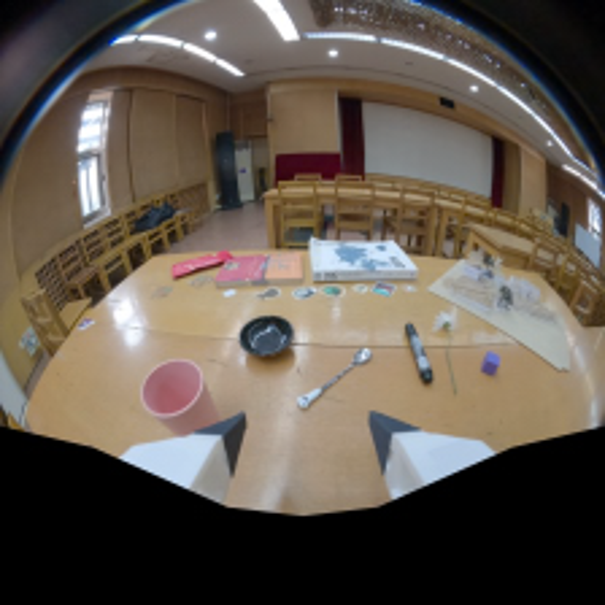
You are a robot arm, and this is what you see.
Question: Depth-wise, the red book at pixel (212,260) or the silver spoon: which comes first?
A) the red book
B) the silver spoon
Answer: B

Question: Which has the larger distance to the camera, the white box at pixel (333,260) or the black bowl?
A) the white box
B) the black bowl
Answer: A

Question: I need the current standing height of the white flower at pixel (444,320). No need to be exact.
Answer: 0.03 meters

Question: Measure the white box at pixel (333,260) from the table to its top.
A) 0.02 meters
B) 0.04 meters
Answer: B

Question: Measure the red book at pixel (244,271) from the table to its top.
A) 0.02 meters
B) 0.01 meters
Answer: A

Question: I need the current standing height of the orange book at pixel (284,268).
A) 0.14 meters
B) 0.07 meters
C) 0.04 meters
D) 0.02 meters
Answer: D

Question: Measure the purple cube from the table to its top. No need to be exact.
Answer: 0.03 meters

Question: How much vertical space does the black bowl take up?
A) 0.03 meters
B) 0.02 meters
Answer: A

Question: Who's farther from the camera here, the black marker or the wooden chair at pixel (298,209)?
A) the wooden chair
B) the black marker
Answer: A

